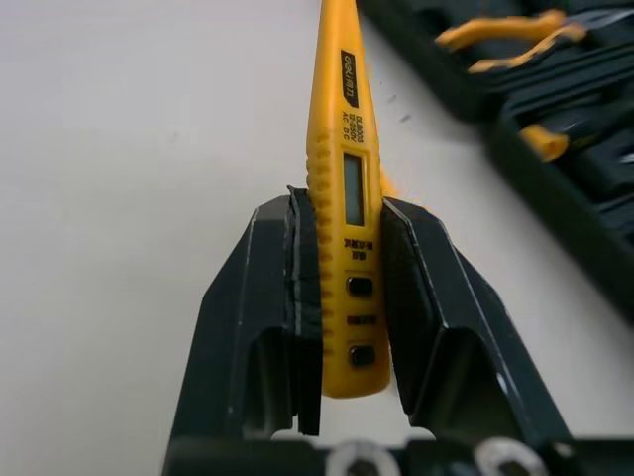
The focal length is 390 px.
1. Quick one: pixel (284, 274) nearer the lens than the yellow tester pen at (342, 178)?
Yep.
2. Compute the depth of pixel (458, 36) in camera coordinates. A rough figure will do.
27 cm.
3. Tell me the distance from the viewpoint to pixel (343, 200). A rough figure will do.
8 cm.
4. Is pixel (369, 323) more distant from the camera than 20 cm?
Nope.
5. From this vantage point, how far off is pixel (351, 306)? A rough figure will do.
8 cm.
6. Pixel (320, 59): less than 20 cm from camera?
Yep.
